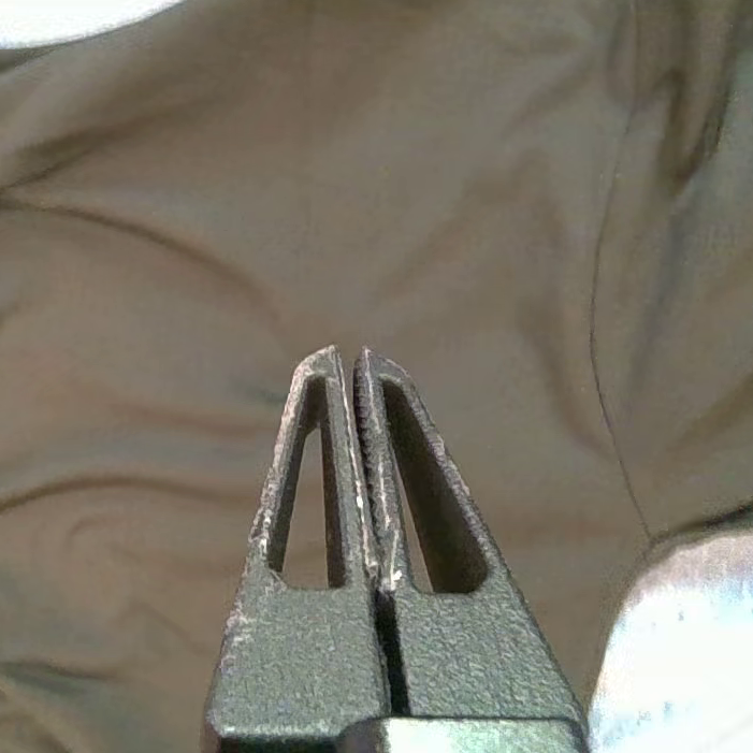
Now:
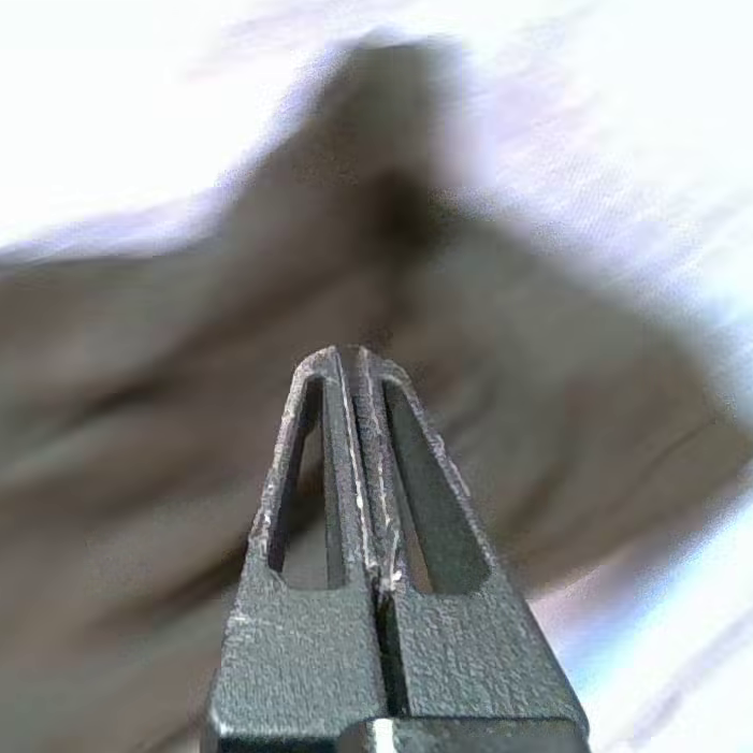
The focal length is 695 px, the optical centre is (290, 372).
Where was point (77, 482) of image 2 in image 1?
[714, 278]
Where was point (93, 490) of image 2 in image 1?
[728, 292]
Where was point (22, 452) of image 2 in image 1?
[664, 226]
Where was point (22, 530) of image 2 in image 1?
[628, 310]
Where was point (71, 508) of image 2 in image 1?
[695, 304]
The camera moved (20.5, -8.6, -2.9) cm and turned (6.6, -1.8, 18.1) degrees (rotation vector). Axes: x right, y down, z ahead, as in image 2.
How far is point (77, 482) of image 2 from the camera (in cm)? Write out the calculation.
In image 1: (714, 278)
Lens distortion: small
Without the rotation = (714, 278) rotated by (-6.6, 1.8, -18.1) degrees = (697, 226)
Disparity in x = 697 − 77 = 620 px
Pixels from centre = 697 − 290 = 407 px
Depth = (focal length × move right − pixels from centre × move ahead) ÷ disparity = (695 × 20.5 − 407 × (-2.9)) ÷ 620 = (14247.5 − (-1180.3)) ÷ 620 = 15427.8 ÷ 620 = 24.9 cm
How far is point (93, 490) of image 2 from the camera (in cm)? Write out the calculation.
In image 1: (728, 292)
Lens distortion: small
Without the rotation = (728, 292) rotated by (-6.6, 1.8, -18.1) degrees = (716, 235)
Disparity in x = 716 − 93 = 623 px
Pixels from centre = 716 − 290 = 426 px
Depth = (focal length × move right − pixels from centre × move ahead) ÷ disparity = (695 × 20.5 − 426 × (-2.9)) ÷ 623 = (14247.5 − (-1235.4)) ÷ 623 = 15482.9 ÷ 623 = 24.9 cm
